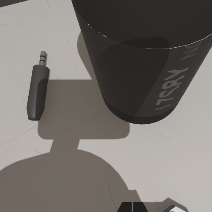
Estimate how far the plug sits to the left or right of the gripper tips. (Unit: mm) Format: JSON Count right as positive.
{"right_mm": -60}

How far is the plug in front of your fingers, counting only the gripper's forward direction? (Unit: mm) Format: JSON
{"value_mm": 28}

